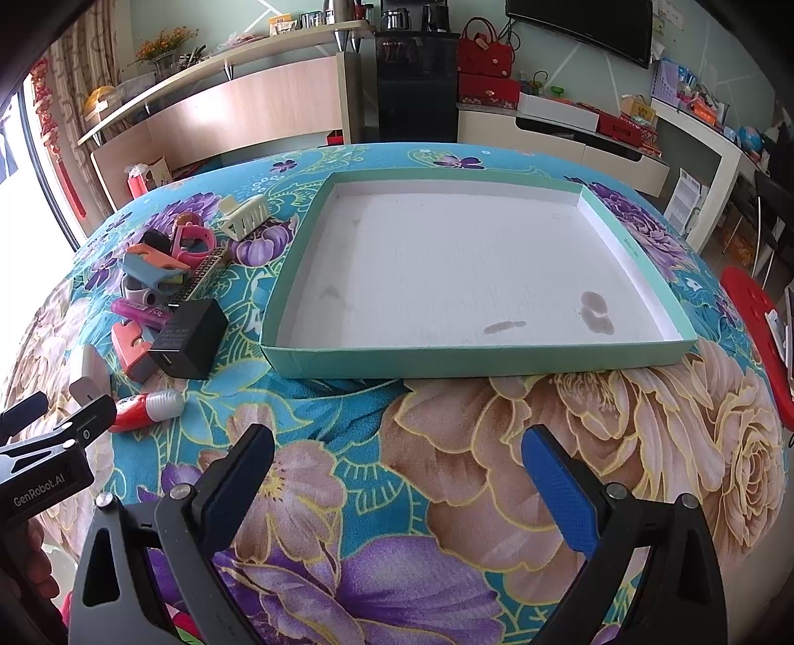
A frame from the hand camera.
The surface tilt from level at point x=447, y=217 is 1 degree.
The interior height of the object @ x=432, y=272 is 2.6 centimetres.
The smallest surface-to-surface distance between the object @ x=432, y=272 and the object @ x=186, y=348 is 4.3 centimetres.
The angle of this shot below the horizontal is 49 degrees.
